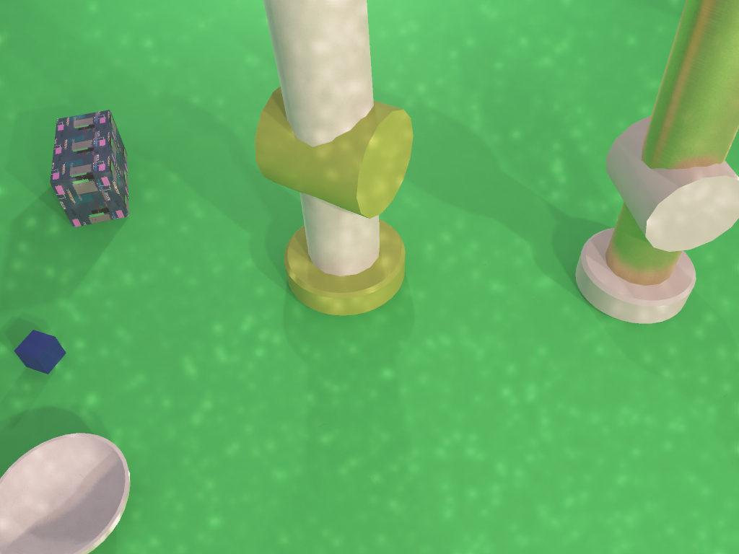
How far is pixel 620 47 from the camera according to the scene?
3.288ft

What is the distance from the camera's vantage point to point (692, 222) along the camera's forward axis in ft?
1.74

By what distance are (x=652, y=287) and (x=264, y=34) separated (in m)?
0.78

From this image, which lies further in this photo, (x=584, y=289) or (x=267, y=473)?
(x=584, y=289)

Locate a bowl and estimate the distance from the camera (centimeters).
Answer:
(63,496), 51.5 centimeters

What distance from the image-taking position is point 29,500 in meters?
0.51

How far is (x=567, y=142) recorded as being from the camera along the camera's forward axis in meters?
0.83

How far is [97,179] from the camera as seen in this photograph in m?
0.71

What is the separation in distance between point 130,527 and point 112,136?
1.587 ft

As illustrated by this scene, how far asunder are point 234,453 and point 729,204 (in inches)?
18.65

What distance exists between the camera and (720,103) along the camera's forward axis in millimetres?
461

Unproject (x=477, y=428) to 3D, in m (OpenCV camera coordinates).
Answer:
(0.096, 0.135, 0.551)

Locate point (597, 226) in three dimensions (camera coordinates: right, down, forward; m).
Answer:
(0.266, -0.058, 0.721)

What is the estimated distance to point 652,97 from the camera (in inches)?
35.47

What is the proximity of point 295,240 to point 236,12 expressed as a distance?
0.66 m

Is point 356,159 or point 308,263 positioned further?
point 308,263

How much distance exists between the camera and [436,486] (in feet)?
1.69
